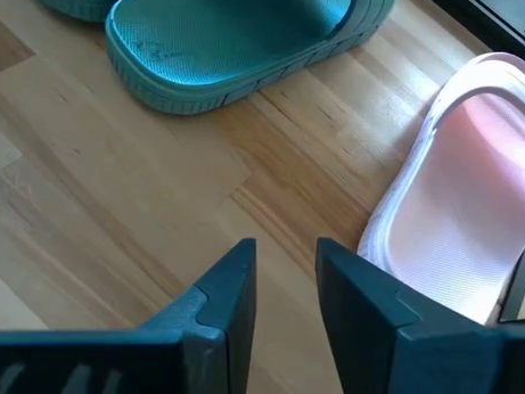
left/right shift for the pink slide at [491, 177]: right by 15 cm
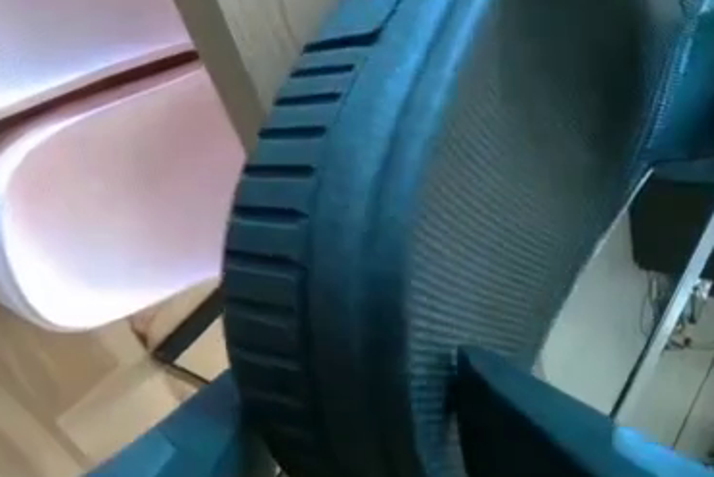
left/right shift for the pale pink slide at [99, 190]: left by 10 cm
